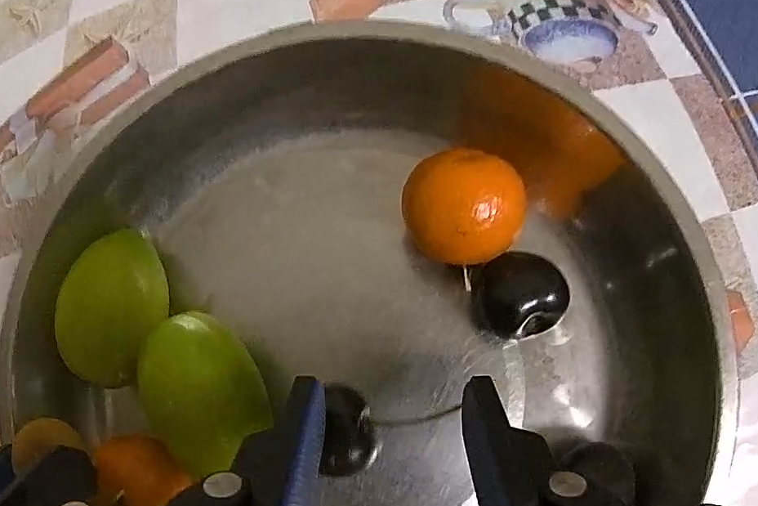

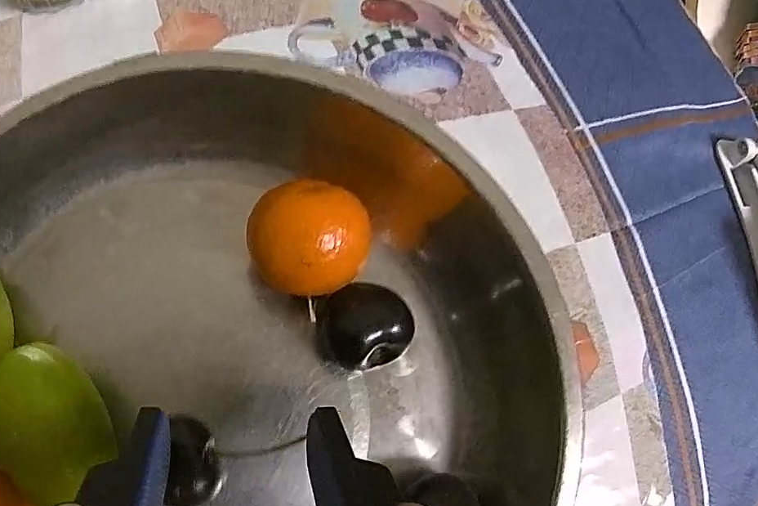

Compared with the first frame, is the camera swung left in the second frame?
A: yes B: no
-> B
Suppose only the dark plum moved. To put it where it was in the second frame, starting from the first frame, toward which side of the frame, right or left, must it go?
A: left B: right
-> A
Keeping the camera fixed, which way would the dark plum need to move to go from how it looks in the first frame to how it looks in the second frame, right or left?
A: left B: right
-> A
